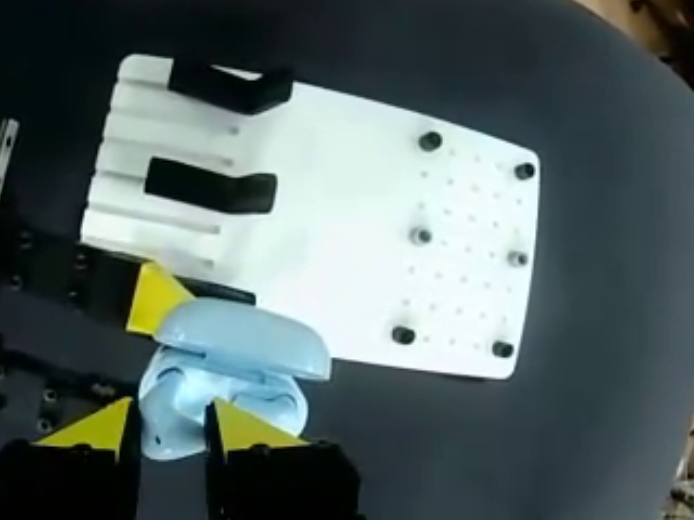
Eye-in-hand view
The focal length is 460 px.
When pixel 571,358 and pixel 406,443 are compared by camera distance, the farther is pixel 571,358.
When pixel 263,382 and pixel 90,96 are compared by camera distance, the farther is pixel 90,96.
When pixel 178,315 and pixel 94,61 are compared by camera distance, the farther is pixel 94,61.
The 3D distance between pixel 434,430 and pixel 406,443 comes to 2.2 cm.
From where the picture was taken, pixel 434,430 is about 29.7 cm away.
